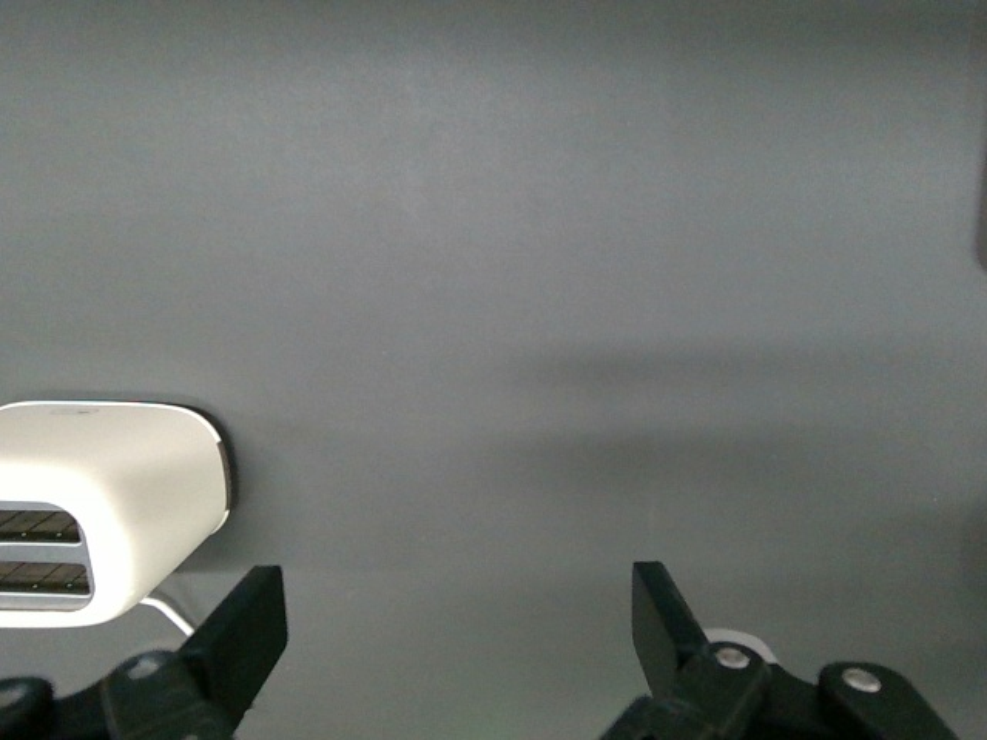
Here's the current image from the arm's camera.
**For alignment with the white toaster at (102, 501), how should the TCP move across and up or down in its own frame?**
270 mm to the left, then 48 mm down

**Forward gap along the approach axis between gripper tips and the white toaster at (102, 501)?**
251 mm

